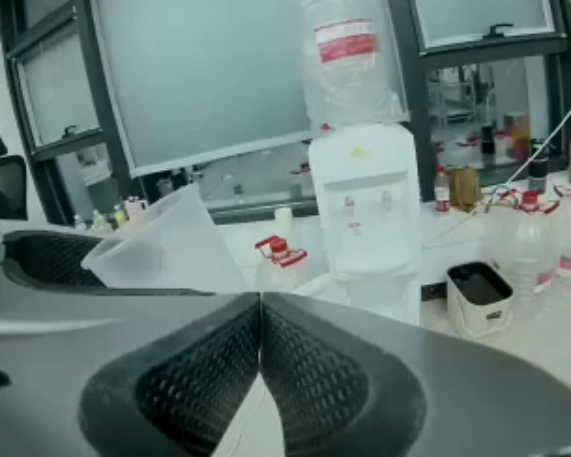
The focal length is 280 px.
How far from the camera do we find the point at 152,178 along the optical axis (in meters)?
1.707

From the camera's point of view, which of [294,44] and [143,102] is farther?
[143,102]

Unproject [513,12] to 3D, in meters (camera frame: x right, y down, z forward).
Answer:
(1.138, -0.957, 0.899)

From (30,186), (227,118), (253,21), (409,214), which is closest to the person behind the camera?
(409,214)

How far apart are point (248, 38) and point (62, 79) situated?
52.49 inches

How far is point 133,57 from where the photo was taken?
1.270 m

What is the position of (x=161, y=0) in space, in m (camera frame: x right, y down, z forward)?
(-0.660, -1.176, 1.104)

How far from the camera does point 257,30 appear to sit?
113.0cm

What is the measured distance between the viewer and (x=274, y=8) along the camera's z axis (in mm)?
1069

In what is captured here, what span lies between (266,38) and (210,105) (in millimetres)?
453

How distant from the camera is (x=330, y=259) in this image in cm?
92.8

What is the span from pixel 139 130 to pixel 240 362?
1720 millimetres

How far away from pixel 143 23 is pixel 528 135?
2.391m

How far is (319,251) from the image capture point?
45.39 inches

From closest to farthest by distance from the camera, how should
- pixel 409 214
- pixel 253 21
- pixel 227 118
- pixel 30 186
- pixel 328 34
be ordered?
pixel 328 34, pixel 409 214, pixel 253 21, pixel 227 118, pixel 30 186

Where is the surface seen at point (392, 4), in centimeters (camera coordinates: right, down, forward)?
(48.9, -94.4, 94.9)

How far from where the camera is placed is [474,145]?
1594mm

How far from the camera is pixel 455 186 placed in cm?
113.4

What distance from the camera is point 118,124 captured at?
1.447 metres

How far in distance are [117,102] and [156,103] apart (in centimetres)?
28.6

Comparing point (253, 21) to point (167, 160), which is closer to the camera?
point (253, 21)

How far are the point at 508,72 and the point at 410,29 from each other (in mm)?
892

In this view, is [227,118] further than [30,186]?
No
